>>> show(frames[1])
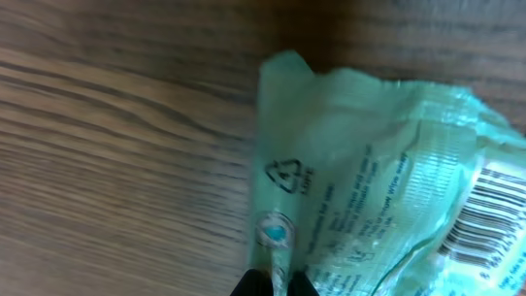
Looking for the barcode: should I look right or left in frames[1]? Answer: Right
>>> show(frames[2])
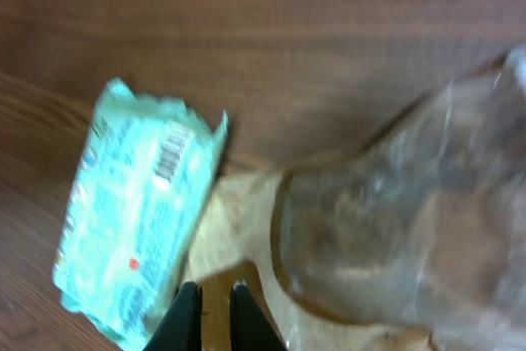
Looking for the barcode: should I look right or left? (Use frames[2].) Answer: Left
